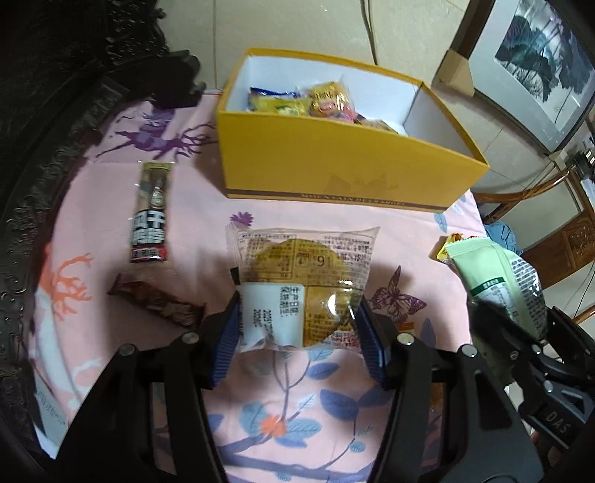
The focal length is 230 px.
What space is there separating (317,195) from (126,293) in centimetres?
24.1

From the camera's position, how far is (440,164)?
21.2 centimetres

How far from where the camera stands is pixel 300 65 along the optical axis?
301mm

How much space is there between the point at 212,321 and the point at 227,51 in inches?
18.69

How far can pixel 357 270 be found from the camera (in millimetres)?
106

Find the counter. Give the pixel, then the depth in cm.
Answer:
[193,223], 24.4 cm

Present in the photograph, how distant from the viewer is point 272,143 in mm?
194

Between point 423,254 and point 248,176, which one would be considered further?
point 423,254

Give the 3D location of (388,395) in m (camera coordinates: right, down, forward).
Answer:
(0.096, 0.167, 0.183)

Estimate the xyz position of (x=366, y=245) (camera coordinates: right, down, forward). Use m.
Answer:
(0.036, 0.005, 0.115)

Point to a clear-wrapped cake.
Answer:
(303, 282)

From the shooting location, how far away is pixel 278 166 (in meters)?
0.22

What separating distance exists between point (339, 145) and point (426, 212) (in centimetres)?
19.8

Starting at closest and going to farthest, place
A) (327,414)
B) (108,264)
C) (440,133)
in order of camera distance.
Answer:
(327,414)
(108,264)
(440,133)

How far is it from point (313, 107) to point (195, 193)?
0.23 metres

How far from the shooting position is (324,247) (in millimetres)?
110

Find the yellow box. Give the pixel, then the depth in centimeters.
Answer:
(346, 163), 21.9 centimeters

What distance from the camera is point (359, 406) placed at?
0.18m

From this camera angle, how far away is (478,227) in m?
0.31

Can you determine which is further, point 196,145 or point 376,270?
point 196,145
